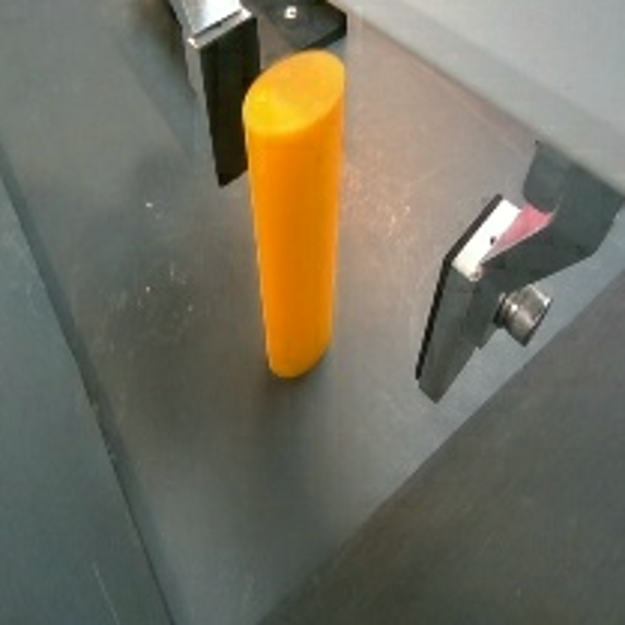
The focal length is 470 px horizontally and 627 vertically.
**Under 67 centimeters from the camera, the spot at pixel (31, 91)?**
yep

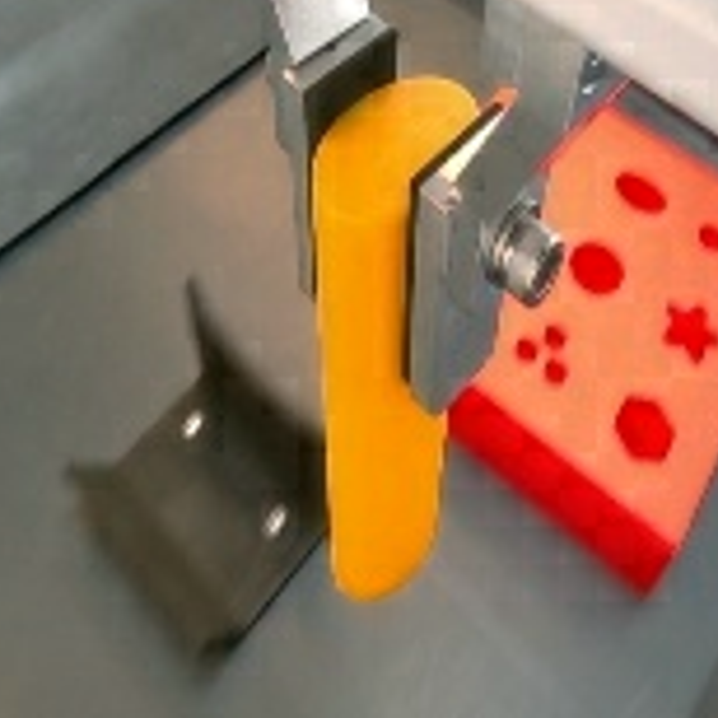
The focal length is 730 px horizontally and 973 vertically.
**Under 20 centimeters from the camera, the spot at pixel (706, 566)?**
nope

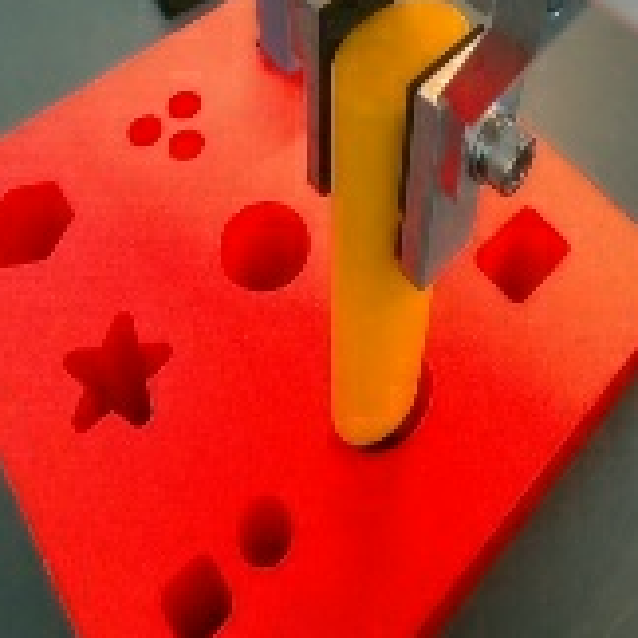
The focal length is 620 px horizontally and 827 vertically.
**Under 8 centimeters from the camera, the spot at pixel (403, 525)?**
nope

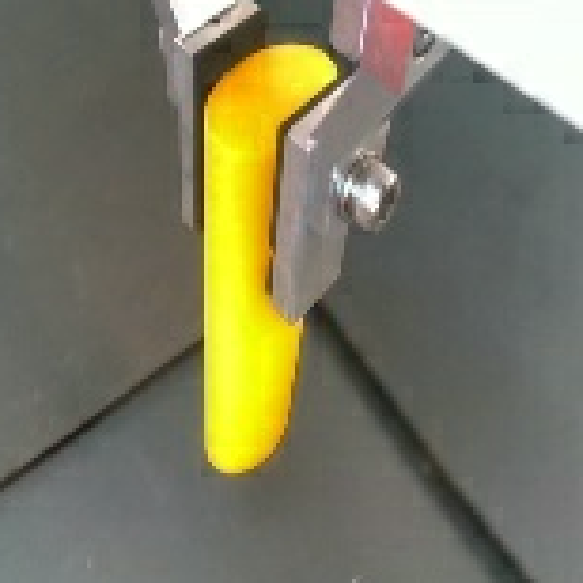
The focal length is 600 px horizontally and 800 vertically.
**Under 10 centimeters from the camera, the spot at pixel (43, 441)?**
nope

